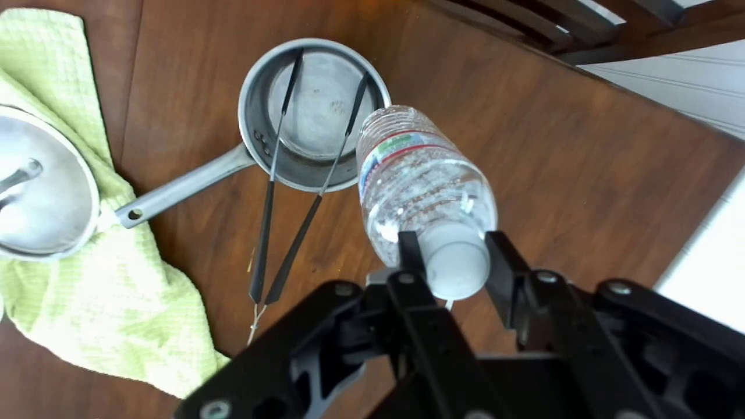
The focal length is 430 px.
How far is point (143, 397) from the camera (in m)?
0.680
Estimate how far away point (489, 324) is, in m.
0.650
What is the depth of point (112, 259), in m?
0.547
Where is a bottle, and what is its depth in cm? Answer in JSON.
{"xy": [425, 191], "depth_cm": 18.1}
